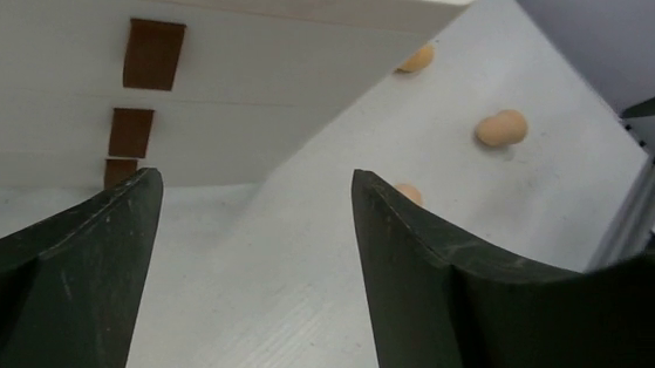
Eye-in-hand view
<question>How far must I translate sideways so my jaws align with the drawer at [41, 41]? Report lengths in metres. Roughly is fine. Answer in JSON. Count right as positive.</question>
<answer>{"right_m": -0.08}</answer>
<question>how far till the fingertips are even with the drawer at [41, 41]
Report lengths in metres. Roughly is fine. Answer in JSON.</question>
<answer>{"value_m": 0.05}</answer>
